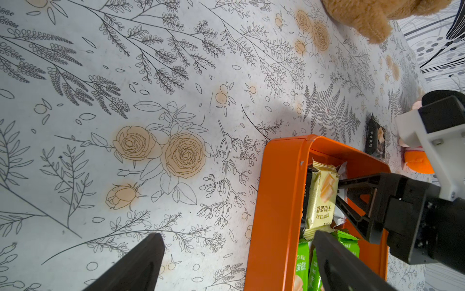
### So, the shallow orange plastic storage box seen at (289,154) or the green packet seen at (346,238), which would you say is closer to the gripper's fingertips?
the shallow orange plastic storage box

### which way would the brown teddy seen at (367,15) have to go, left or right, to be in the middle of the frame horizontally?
left

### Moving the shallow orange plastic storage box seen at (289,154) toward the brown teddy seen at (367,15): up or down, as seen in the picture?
up

